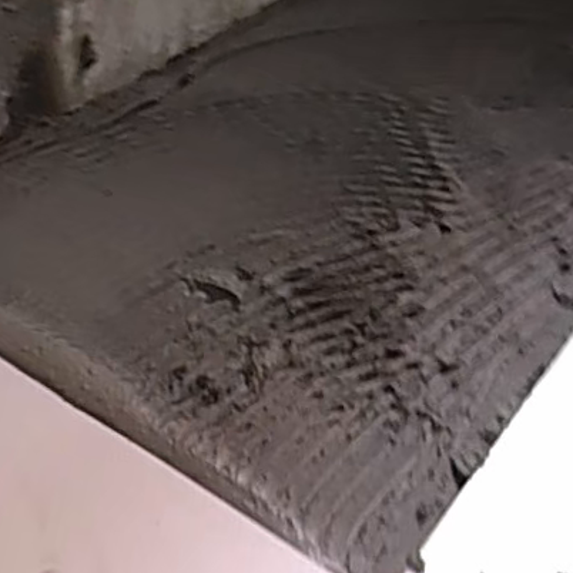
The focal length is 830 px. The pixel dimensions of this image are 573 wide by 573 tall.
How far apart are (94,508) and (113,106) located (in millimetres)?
585

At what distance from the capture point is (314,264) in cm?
77.3

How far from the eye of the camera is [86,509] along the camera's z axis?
0.541 meters

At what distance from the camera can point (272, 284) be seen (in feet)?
2.454

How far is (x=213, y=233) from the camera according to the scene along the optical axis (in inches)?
31.63

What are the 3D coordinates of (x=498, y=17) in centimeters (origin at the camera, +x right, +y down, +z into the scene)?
(28.1, -35.7, 112.7)

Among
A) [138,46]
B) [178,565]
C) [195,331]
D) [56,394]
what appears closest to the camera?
[178,565]

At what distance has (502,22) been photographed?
1.114 metres

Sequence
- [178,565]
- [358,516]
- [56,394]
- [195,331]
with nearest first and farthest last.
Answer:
[178,565]
[358,516]
[56,394]
[195,331]

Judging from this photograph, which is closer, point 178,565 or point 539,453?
point 178,565

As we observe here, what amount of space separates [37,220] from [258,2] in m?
0.519

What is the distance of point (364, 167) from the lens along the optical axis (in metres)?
0.885

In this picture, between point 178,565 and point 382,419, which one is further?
point 382,419

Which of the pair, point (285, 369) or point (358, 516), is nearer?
point (358, 516)

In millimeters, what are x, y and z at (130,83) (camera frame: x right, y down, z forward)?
(-192, -250, 1023)

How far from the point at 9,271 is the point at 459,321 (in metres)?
0.405

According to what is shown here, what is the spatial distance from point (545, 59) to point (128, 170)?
525 mm

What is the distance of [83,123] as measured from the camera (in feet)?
3.143

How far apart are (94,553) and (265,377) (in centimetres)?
20.2

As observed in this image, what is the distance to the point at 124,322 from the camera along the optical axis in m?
0.697

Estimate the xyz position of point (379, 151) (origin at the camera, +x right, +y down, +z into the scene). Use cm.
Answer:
(10.0, -14.4, 90.0)

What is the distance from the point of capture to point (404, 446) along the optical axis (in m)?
0.609

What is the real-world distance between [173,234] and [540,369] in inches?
14.19
